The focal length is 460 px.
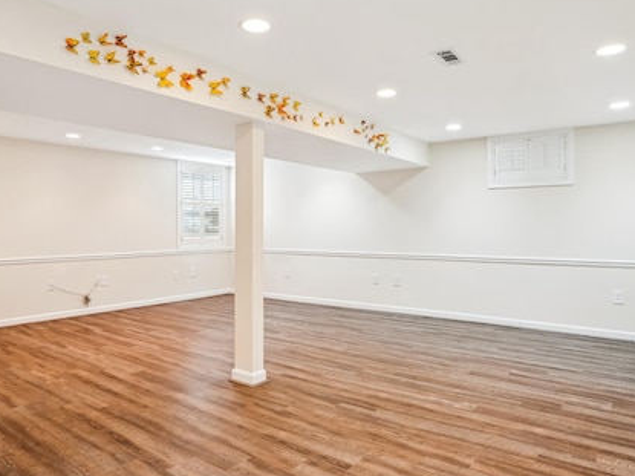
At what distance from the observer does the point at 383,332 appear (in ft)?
17.8

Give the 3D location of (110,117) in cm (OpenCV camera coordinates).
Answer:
(-153, -90, 339)

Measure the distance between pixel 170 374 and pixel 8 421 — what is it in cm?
122

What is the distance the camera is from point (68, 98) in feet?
9.60

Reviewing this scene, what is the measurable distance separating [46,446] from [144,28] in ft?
8.10

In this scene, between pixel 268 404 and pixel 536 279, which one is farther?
pixel 536 279

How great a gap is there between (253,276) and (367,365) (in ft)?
4.53

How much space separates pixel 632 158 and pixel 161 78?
4.90m

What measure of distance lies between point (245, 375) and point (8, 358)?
2.40m

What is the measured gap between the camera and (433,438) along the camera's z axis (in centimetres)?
273

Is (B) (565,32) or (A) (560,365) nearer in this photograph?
(B) (565,32)

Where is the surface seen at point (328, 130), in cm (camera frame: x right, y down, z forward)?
(10, -103, 441)

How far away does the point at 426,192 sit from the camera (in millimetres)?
6421

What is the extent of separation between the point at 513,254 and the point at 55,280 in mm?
5958

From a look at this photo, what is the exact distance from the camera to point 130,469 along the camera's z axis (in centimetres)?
236

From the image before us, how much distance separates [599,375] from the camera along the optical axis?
3882mm

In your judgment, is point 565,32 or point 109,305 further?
point 109,305

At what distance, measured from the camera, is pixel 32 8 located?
2303 mm

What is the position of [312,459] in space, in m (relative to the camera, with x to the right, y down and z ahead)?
(-0.03, 1.20, 2.48)

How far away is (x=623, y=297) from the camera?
5.07 metres

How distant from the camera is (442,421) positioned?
297 cm

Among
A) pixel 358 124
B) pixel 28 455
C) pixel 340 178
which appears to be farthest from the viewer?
pixel 340 178

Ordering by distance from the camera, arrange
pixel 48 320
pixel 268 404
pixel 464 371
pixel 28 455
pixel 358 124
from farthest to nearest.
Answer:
pixel 48 320 > pixel 358 124 > pixel 464 371 > pixel 268 404 > pixel 28 455
